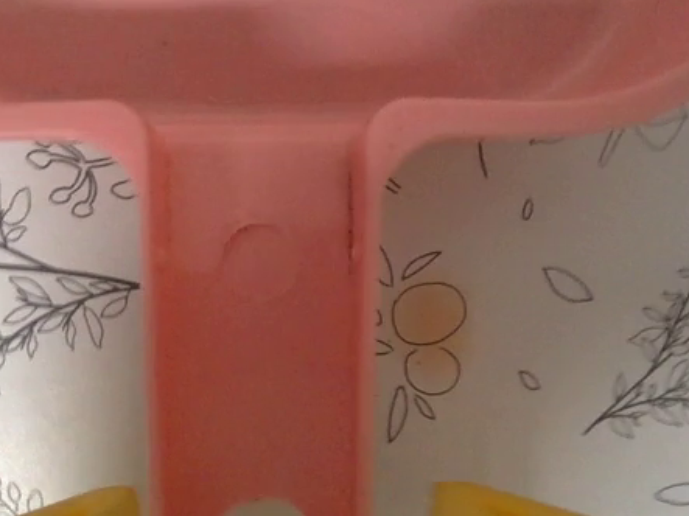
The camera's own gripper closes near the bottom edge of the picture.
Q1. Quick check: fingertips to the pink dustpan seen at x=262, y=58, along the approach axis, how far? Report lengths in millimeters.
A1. Approx. 34 millimeters.

